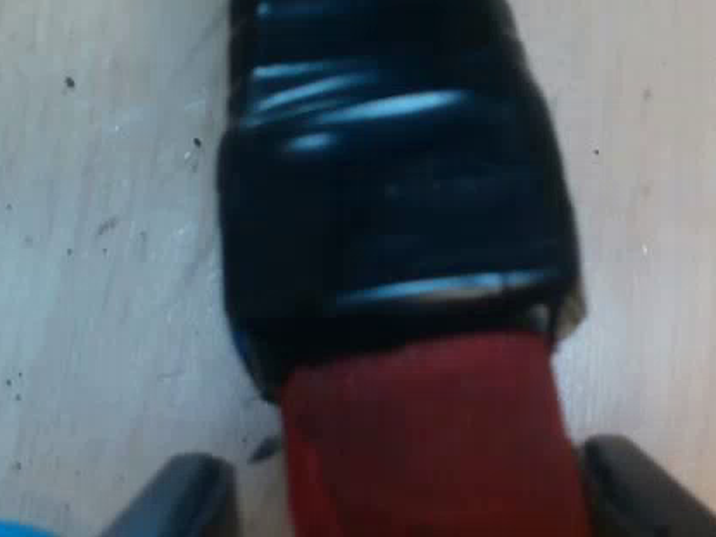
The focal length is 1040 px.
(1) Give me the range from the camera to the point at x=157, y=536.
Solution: roughly 3.7 inches
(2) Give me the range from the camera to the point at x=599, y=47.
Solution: roughly 8.1 inches
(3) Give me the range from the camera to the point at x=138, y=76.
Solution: roughly 8.0 inches
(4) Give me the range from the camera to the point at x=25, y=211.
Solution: roughly 7.8 inches
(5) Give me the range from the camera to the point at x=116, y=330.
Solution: roughly 7.7 inches
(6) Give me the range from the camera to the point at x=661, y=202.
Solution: roughly 7.9 inches
